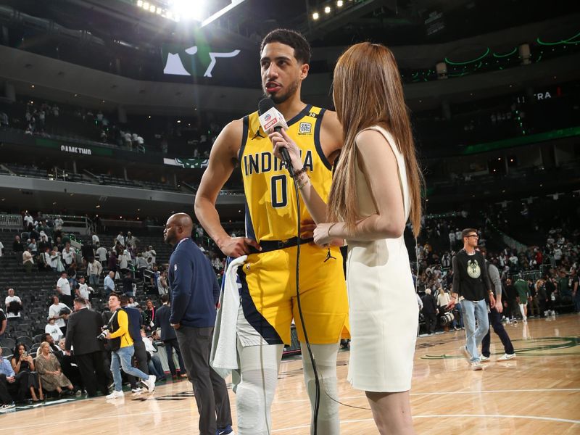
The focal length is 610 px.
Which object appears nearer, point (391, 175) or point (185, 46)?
point (391, 175)

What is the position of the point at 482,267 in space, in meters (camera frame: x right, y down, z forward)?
(2.79, 0.72, 8.84)

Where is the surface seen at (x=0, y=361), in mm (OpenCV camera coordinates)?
(-4947, 2458, 10422)

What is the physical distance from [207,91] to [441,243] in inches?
636

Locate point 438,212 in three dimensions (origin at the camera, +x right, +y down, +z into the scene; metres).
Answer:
(10.06, -0.32, 41.19)

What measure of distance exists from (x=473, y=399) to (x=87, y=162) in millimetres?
30797

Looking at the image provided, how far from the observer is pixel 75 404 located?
9.68 m

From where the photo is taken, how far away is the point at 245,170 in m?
2.85

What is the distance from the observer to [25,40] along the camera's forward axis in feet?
95.1

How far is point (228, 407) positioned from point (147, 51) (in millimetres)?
31992

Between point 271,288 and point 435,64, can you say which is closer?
point 271,288

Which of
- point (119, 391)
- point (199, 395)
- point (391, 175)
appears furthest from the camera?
point (119, 391)

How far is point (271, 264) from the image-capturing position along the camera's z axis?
2699 mm

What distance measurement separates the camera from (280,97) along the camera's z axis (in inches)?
114

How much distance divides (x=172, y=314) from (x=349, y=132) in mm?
3469

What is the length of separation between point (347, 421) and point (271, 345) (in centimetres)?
322

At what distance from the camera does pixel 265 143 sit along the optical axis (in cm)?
283

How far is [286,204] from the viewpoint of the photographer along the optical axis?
274 centimetres

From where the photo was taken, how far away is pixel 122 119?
36.2 metres

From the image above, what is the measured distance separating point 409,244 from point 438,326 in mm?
12914

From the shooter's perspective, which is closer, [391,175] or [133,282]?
[391,175]

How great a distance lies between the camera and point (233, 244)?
278 cm

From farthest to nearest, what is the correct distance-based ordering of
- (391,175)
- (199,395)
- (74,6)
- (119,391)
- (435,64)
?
(435,64) → (74,6) → (119,391) → (199,395) → (391,175)
